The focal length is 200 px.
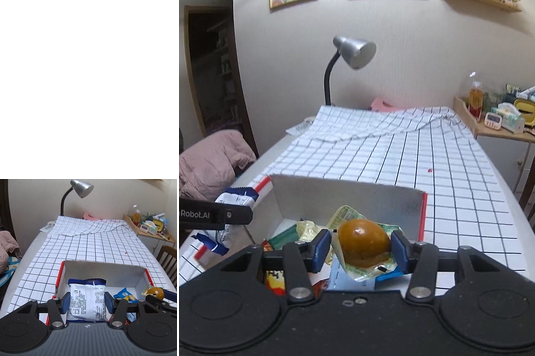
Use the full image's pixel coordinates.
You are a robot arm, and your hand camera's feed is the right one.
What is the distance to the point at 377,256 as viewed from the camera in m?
0.127

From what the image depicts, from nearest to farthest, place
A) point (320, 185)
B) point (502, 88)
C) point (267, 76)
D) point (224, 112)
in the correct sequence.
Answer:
point (320, 185)
point (502, 88)
point (267, 76)
point (224, 112)

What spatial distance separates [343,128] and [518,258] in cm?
74.0

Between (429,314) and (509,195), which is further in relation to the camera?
(509,195)

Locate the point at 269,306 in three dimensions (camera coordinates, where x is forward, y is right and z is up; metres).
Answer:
(0.046, -0.025, -0.036)

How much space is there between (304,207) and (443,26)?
3.364ft

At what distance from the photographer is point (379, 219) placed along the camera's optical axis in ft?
1.082

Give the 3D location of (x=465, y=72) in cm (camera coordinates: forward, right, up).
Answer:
(82.8, 54.7, 54.5)

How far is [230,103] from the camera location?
273.0 centimetres

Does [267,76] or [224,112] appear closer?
[267,76]

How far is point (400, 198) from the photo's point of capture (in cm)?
29.6

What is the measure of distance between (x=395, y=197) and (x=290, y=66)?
40.51 inches

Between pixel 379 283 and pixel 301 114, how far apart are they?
1065 mm

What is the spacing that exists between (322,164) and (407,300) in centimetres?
55.6

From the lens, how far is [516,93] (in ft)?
2.428

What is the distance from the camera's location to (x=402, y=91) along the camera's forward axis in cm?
96.7

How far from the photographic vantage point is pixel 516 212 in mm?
349

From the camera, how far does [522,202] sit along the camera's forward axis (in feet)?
2.215

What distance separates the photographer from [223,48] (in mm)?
2064

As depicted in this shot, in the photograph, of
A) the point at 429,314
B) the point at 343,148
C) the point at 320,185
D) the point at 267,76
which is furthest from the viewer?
the point at 267,76

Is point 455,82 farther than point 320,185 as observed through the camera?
Yes

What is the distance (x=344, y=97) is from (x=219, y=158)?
29.47 inches

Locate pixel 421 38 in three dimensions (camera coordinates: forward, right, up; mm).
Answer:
(794, 307, 690)
